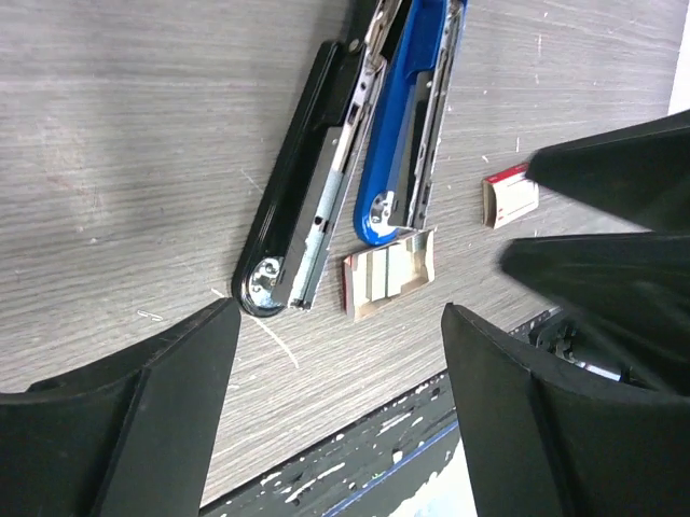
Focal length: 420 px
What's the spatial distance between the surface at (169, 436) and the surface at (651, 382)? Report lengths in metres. About 0.133 metres.
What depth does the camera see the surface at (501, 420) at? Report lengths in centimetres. About 9.3 centimetres.
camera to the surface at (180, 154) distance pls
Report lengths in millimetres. About 191 millimetres.
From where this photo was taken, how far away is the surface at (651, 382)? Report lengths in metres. About 0.124 metres.
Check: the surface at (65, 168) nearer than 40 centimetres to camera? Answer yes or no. Yes.
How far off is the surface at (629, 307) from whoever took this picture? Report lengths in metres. About 0.119 metres.
